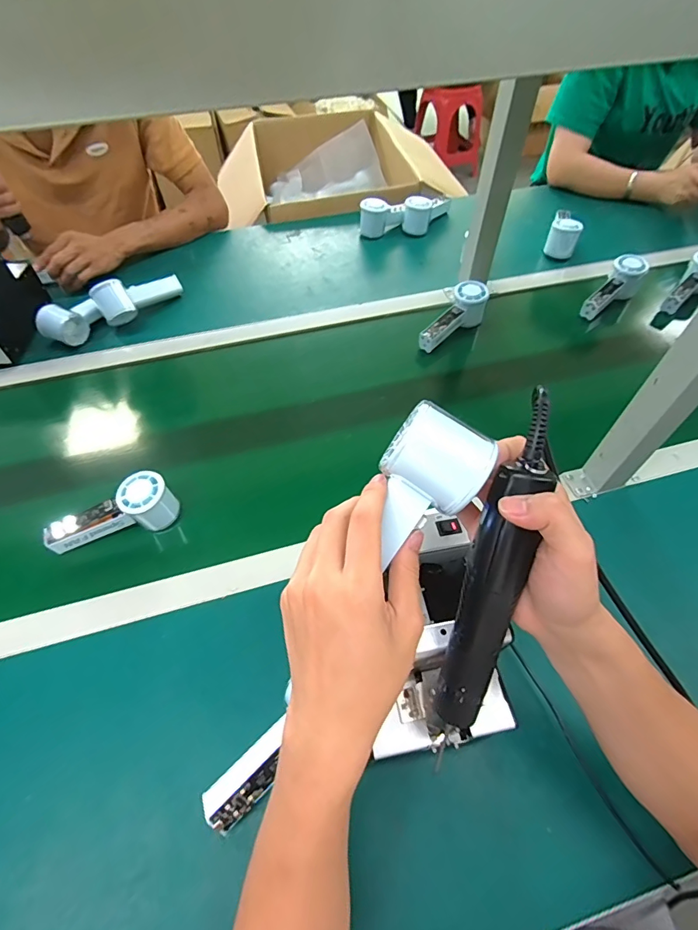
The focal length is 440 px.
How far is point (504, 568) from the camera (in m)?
0.287
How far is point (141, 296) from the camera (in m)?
0.769
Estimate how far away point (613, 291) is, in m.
0.787
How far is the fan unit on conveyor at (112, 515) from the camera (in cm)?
54.7
